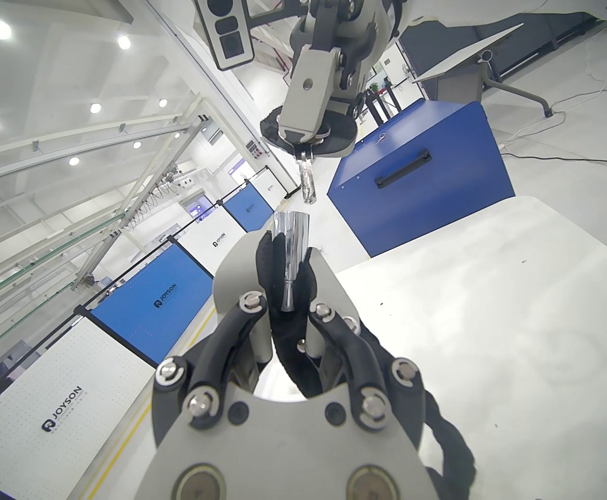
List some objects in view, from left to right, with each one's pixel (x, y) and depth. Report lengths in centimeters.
1. blue partition panel: [151, 311]; 275.6 cm
2. white partition panel: [209, 240]; 384.6 cm
3. blue partition panel: [247, 206]; 498.1 cm
4. white partition panel: [266, 183]; 591.5 cm
5. blue metal toolbox: [433, 165]; 55.4 cm
6. white folding table: [461, 77]; 190.0 cm

